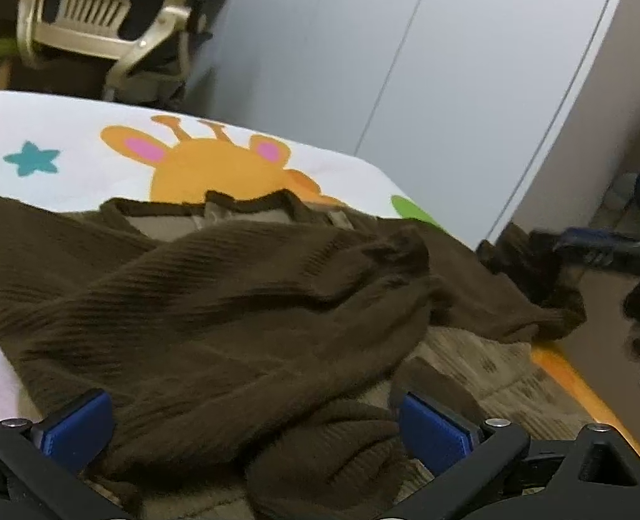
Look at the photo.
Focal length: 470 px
### Say the depth of the brown sweater at (204, 320). Tell me briefly.
8.1 inches or so.

### Please report the distance between the lens and point (173, 362). Tell me briefly.
7.3 inches, roughly.

### Point (418, 190): less than 20 inches from camera?
No.

### Is point (227, 371) nearer to the point the photo was taken from than point (125, 44)?
Yes.

### Is the camera more than 25 inches away from point (115, 190)?
No.

### Estimate depth: point (314, 114). Tell me briefly.
Estimated at 44.3 inches.

